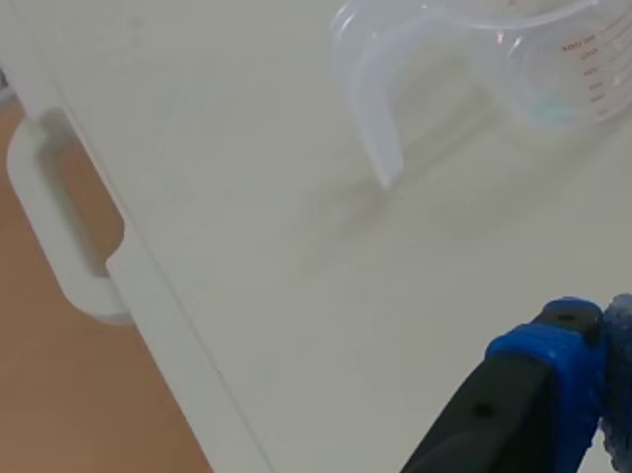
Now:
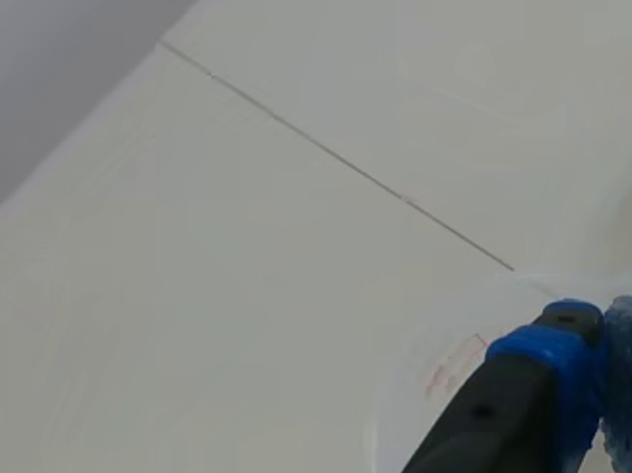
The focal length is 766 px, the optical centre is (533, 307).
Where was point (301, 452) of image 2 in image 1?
[336, 15]
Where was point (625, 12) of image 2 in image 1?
out of view
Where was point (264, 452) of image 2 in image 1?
[304, 12]
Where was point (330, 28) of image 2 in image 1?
out of view
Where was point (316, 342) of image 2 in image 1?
out of view
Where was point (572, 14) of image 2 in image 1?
out of view
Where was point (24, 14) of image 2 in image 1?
out of view
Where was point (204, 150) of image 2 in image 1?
out of view
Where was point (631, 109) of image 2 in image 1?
out of view
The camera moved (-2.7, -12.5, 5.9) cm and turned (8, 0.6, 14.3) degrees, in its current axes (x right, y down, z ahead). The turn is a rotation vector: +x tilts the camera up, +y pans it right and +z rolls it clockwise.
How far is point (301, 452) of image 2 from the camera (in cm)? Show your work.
In image 1: (336, 15)
Lens distortion: small
With the camera's turn undone = (336, 15) rotated by (-8, -0.6, -14.3) degrees = (284, 186)
Shift in y = 186 - 452 = -266 px
Pixels from centre = 186 - 307 = -121 px
Depth = (focal length × move down - pixels from centre × move ahead) / shift = (766 × (-12.5) - (-121) × 5.9) / (-266) = (-9575 - (-713.9)) / (-266) = -8861.1 / (-266) = 33.3 cm
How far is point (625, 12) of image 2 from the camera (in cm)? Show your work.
In image 1: out of view, so can't triangulate
Estimated depth ≈ 38.3 cm
